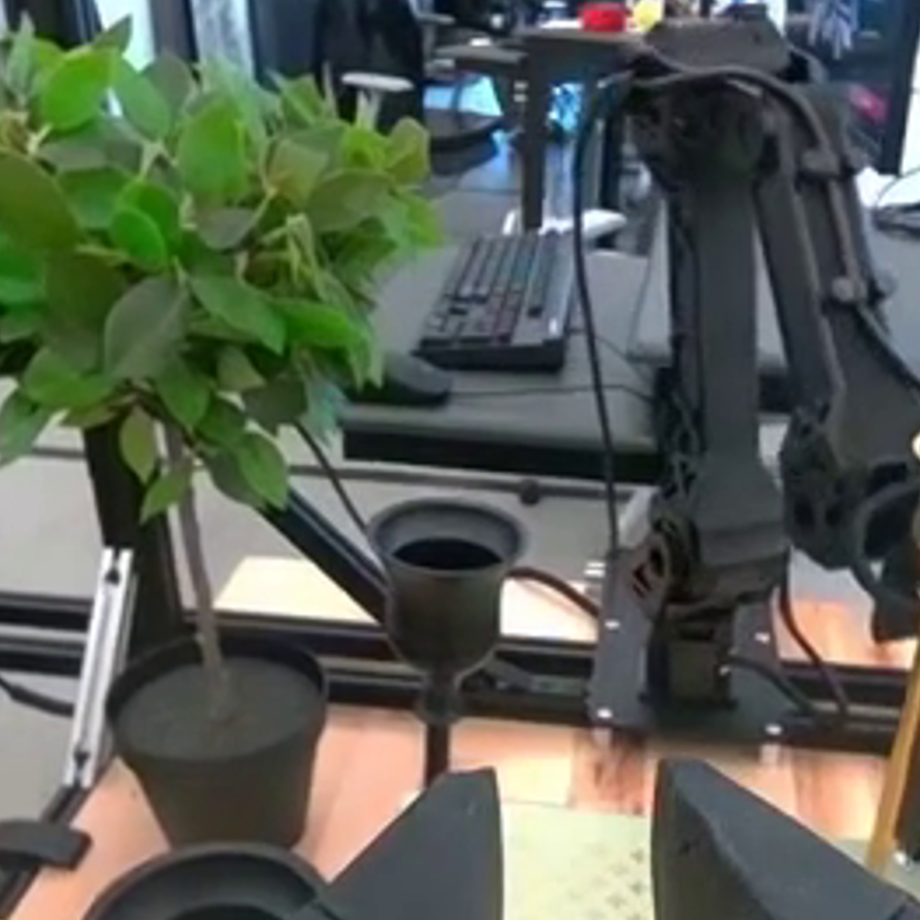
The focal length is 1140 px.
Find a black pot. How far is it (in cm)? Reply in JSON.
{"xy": [225, 774], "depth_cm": 57.8}
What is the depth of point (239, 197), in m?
0.408
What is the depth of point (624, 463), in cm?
97.8
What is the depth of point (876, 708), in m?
0.749
